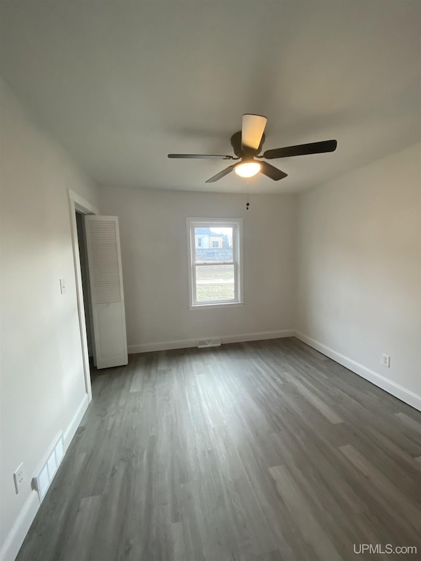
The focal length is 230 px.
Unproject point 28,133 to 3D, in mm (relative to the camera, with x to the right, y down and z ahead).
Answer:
(-1209, -975, 1553)

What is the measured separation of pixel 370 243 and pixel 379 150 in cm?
96

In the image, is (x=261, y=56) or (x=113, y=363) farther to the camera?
(x=113, y=363)

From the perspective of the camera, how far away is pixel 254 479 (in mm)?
1579

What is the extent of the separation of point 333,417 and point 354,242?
6.58 ft

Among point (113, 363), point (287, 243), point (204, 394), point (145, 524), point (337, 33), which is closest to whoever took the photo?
point (337, 33)

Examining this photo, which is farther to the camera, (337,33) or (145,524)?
(145,524)

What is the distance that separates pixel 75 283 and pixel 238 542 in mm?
2233

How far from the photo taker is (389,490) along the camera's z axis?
150 cm

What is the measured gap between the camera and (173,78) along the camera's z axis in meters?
1.34

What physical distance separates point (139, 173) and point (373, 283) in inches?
120

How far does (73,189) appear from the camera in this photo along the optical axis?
231 centimetres

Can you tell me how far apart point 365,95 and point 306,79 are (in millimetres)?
466

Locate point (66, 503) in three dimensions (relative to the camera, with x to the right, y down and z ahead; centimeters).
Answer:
(-90, 139, 145)

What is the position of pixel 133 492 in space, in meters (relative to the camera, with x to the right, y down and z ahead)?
(-0.49, 1.37, 1.51)

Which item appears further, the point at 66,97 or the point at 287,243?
the point at 287,243

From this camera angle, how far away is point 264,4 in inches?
37.7

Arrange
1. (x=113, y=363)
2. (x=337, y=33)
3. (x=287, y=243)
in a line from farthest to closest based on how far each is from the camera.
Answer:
(x=287, y=243)
(x=113, y=363)
(x=337, y=33)

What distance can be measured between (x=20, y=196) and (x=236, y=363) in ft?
9.54

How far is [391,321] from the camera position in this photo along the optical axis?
2498 mm

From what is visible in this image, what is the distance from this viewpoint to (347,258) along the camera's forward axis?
3023mm

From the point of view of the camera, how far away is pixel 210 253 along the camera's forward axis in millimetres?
3885

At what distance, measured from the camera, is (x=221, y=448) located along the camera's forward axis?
1.84 metres
